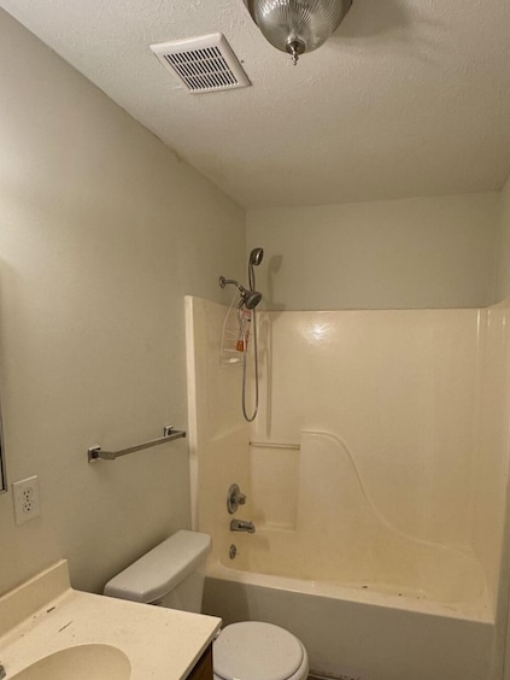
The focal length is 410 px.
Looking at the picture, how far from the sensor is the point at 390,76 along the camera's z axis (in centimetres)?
136

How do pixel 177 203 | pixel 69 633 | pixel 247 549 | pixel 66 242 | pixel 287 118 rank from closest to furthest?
pixel 69 633
pixel 66 242
pixel 287 118
pixel 177 203
pixel 247 549

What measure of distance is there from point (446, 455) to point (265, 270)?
1.56 meters

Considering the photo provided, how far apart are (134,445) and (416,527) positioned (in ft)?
5.53

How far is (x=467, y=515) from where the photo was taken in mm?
2127

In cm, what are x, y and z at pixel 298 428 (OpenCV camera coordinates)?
(29, 58, 254)

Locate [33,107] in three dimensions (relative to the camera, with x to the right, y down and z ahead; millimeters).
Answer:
(-593, -616, 1320)

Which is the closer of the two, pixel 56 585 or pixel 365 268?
pixel 56 585

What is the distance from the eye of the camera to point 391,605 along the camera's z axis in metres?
1.62

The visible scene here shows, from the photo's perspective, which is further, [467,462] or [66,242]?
[467,462]

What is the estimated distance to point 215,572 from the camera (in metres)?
1.94

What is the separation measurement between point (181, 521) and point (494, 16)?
6.70 ft

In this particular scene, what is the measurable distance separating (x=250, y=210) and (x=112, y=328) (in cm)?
146

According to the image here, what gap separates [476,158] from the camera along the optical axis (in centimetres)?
187

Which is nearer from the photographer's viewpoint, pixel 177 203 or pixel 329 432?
pixel 177 203

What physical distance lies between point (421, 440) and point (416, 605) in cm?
92

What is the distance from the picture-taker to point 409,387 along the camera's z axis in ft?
7.64

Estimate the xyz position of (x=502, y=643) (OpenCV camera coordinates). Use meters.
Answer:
(1.05, 1.28, 1.47)

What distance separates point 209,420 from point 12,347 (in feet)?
3.63

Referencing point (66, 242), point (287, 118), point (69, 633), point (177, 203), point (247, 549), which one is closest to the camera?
point (69, 633)

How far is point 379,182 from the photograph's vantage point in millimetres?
2188

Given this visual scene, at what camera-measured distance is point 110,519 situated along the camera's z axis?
1.45m

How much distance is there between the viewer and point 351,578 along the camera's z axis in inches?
87.8
